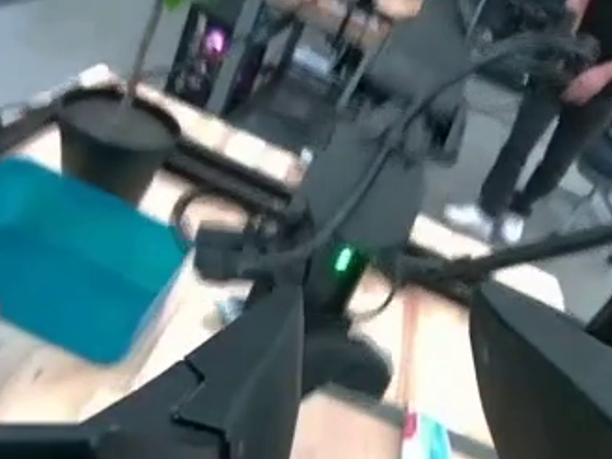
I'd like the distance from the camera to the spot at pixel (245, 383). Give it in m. 0.069
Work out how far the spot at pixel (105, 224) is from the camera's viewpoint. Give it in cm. 55.4
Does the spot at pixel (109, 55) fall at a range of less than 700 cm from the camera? yes
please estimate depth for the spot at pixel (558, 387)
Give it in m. 0.072
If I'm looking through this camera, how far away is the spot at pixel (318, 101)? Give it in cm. 295.7
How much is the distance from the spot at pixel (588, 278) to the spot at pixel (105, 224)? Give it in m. 2.985
